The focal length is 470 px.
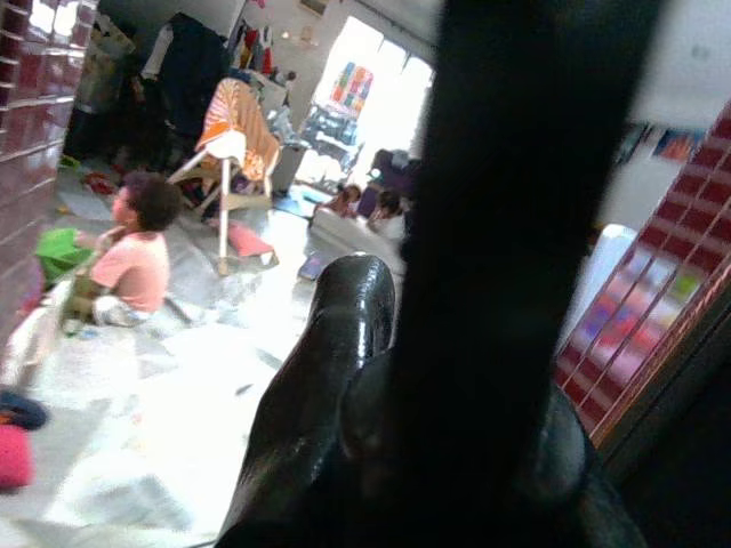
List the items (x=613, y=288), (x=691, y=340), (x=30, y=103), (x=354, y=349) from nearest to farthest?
(x=354, y=349), (x=30, y=103), (x=691, y=340), (x=613, y=288)

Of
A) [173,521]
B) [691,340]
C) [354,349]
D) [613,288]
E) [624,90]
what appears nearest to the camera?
[624,90]

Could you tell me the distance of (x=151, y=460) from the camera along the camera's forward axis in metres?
1.209

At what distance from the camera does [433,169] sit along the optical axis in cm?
5.2

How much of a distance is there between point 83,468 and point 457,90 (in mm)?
1352

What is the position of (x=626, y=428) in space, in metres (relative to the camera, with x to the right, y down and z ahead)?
(0.436, 0.264, 0.781)

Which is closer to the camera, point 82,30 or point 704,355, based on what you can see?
point 82,30

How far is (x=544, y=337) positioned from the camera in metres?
0.054

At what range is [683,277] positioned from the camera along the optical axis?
76.3 centimetres

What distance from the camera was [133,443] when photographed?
1229 mm

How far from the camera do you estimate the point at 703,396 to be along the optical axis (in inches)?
29.89

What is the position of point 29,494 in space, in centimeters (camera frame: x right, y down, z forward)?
(-72.9, 48.0, 100.6)

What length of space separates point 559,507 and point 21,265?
69.3cm

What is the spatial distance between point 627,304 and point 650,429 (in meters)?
0.215

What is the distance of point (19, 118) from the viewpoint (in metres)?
0.436

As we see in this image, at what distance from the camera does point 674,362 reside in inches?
29.30

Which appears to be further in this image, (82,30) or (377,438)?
(82,30)

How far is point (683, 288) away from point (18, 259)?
956mm

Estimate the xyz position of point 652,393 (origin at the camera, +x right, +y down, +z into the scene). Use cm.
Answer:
(47.0, 19.9, 76.3)

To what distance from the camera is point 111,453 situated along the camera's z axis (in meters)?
1.175

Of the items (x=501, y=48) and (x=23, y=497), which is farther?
(x=23, y=497)

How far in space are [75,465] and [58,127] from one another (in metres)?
0.914

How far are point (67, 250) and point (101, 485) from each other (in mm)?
554
